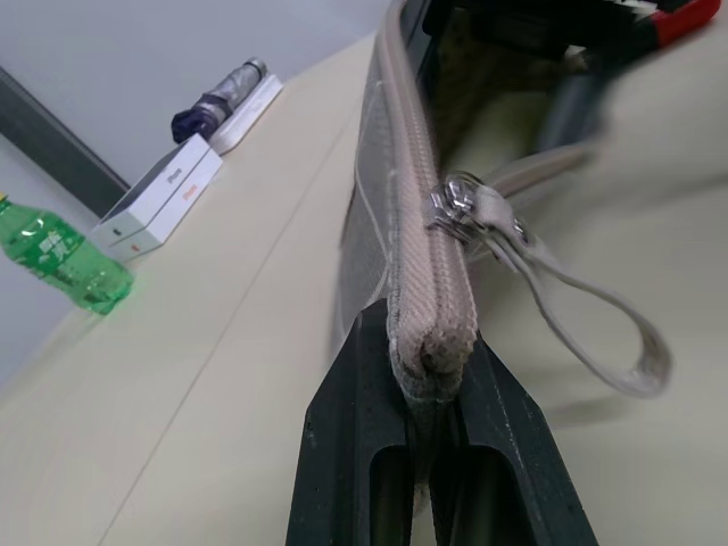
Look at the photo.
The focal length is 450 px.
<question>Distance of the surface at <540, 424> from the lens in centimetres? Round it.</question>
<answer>6 cm.</answer>
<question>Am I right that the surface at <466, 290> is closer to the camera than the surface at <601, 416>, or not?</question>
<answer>Yep.</answer>
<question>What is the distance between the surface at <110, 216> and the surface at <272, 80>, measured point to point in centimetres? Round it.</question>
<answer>36 cm.</answer>
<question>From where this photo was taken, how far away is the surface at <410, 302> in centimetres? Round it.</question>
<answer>6 cm.</answer>
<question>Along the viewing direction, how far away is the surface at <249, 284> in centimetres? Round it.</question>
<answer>33 cm.</answer>
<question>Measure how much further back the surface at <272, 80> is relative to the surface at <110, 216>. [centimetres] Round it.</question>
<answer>22 cm.</answer>
